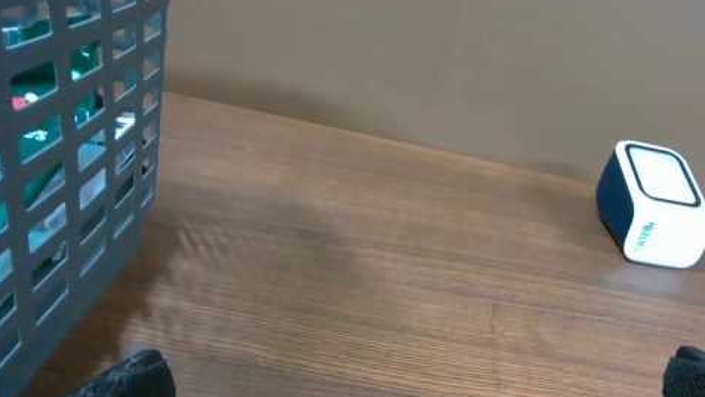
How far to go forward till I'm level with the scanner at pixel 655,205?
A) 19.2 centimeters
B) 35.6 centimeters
B
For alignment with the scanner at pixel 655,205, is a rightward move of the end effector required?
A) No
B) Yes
B
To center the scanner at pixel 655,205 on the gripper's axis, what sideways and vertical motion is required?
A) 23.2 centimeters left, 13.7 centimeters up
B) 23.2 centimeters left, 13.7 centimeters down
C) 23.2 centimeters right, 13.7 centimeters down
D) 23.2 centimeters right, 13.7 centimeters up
C
